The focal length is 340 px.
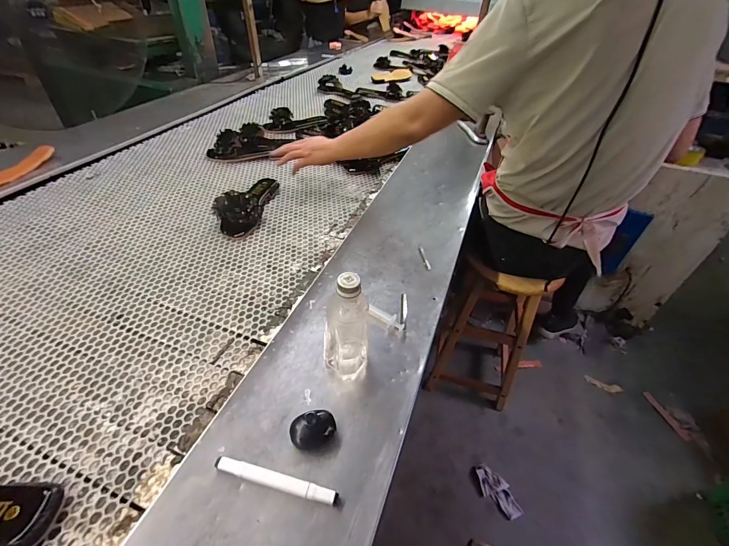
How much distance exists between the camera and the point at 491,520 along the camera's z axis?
1032 millimetres

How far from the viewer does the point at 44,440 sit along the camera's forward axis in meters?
0.463

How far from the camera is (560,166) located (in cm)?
72.8

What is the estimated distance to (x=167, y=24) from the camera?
5.032 ft

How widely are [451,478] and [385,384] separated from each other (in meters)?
0.836

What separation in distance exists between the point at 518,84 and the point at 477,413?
1.081 meters

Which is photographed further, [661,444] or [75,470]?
[661,444]

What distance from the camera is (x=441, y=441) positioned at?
1202 millimetres

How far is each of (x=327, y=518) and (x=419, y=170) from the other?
0.899 metres

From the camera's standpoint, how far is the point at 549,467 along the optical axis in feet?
3.739

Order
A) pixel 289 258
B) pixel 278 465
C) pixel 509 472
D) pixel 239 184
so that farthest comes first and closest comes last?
pixel 509 472
pixel 239 184
pixel 289 258
pixel 278 465

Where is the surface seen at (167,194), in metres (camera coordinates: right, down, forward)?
(-0.542, -0.218, 0.945)

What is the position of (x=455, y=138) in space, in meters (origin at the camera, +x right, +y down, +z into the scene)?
(0.323, -0.479, 1.217)

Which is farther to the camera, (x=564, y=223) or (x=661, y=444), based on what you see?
(x=661, y=444)

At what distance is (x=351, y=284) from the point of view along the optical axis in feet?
1.378

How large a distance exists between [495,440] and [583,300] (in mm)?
799

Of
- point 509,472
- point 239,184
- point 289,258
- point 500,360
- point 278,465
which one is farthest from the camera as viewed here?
point 500,360

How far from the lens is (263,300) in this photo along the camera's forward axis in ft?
2.174

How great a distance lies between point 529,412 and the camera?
1.255 metres

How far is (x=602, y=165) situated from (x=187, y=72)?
177.9 centimetres

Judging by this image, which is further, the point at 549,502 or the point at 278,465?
the point at 549,502

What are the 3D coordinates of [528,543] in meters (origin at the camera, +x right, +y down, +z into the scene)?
(0.476, 0.786, 0.999)

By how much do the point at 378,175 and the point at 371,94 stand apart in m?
0.812
